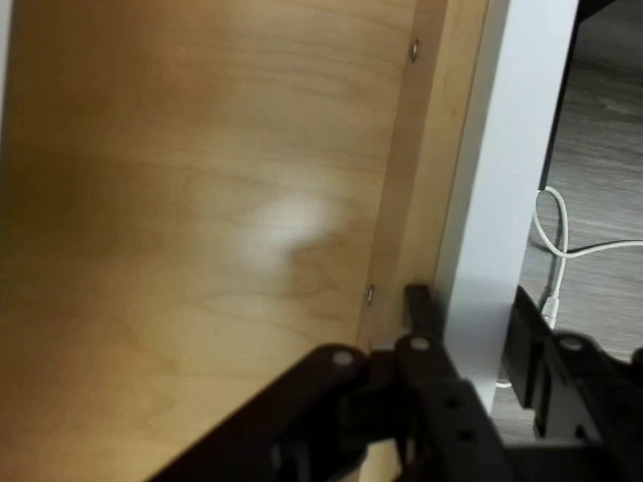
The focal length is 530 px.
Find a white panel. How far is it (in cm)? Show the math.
Pixel: (503, 167)
Edges: (452, 190), (534, 206)
Size in the image = √((534 − 452)² + (206 − 190)²) = 84 px
True size ≈ 2.3 cm
Depth = focal length × true size ÷ size in the image = 530 × 2.3 ÷ 84 = 14.5 cm
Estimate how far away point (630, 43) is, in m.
0.967
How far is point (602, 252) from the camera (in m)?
1.021
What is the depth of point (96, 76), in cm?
19.7
